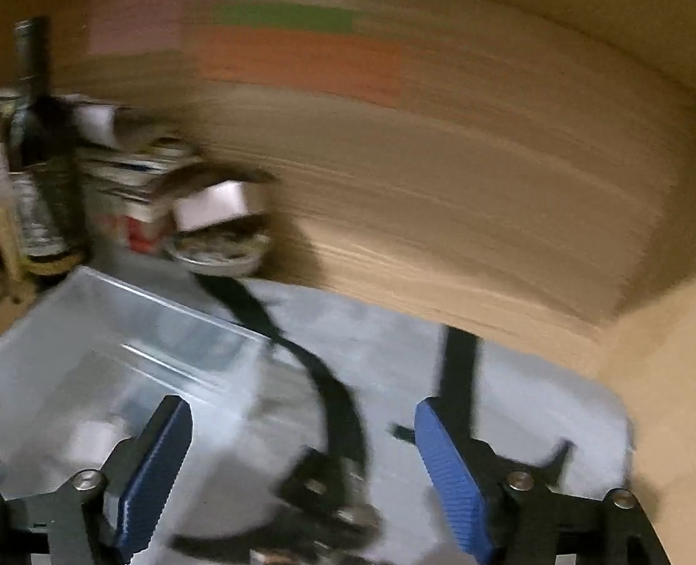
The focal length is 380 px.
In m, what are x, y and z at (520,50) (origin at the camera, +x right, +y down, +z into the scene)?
(0.164, -0.214, 0.282)

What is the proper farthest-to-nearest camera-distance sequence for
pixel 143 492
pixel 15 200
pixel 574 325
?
pixel 574 325 → pixel 15 200 → pixel 143 492

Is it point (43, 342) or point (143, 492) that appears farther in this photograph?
point (43, 342)

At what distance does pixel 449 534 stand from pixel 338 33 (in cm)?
42.6

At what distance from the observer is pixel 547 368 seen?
0.354m

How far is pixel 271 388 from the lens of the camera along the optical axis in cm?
29.4

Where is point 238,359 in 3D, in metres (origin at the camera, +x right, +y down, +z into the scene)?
(-0.074, 0.052, 0.248)

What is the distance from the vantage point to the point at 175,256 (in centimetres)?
35.8

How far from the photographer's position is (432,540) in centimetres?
21.3

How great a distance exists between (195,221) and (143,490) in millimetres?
331

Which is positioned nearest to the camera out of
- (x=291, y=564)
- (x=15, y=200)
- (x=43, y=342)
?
(x=291, y=564)

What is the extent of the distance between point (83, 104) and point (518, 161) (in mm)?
415

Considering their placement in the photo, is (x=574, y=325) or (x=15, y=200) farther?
(x=574, y=325)

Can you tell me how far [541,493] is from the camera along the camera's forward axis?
65mm

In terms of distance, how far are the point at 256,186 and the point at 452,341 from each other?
0.853 ft

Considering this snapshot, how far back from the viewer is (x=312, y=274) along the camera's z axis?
1.487ft

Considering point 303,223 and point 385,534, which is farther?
point 303,223

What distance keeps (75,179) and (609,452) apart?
0.554 metres

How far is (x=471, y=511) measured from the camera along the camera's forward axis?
6.9cm

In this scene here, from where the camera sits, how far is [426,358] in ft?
1.157

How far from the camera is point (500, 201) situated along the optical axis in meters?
0.366

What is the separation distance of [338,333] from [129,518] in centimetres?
30.8

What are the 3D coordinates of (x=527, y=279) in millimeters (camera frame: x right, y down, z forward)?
(202, -6, 398)
